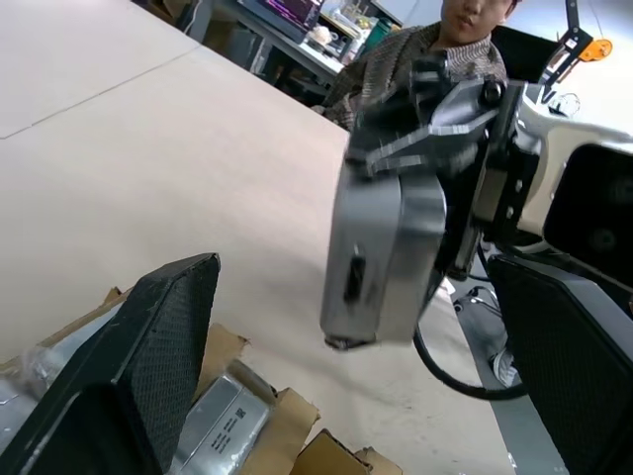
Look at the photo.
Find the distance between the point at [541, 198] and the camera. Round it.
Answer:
6 in
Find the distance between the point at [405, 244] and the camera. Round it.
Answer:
3 in
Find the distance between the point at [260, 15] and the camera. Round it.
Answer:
55 in
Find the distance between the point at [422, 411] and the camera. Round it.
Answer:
10 in
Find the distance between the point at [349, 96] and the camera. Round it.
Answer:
42 in
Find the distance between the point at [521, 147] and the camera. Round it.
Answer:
5 in
